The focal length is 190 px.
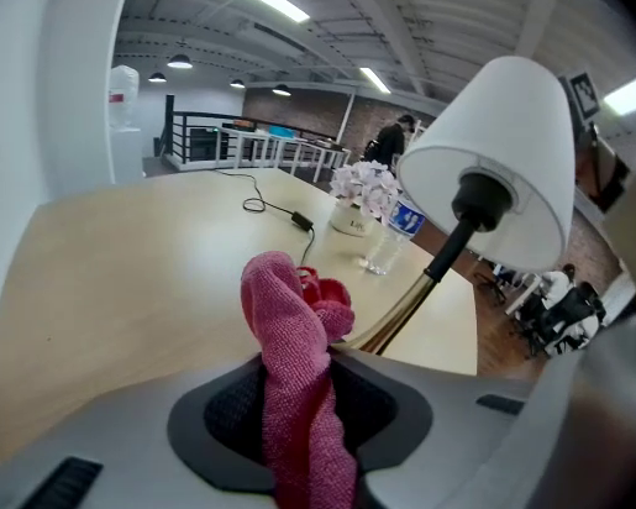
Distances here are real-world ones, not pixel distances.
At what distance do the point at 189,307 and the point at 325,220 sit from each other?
0.437m

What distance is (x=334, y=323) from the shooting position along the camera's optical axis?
4.09 inches

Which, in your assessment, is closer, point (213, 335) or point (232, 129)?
point (213, 335)

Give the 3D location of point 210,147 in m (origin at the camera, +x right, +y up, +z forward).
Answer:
(-2.024, 2.097, 2.945)

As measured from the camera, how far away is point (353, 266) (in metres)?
0.420

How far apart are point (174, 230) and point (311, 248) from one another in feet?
1.001

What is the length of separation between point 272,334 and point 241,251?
0.948 ft

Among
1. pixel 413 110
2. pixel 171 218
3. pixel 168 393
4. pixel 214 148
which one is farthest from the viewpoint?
pixel 413 110

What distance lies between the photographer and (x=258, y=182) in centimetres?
66.7

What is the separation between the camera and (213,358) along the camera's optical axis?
18.0 centimetres

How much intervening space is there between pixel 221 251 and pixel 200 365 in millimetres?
211

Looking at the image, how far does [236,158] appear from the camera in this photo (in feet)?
8.674

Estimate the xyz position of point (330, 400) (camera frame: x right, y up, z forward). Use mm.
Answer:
(8, -74, 81)

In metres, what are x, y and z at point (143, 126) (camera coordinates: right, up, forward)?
(-4.087, 3.164, 2.797)

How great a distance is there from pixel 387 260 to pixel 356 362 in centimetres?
35.4

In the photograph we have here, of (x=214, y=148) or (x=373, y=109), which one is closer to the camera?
(x=214, y=148)

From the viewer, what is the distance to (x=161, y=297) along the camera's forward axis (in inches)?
8.18

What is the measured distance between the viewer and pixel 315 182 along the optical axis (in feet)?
12.388

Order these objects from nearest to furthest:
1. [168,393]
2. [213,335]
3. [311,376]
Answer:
[168,393], [311,376], [213,335]

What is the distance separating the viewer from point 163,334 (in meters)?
0.174

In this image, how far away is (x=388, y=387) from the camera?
2.41 inches

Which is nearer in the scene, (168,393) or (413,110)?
(168,393)

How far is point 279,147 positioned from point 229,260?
3408 mm
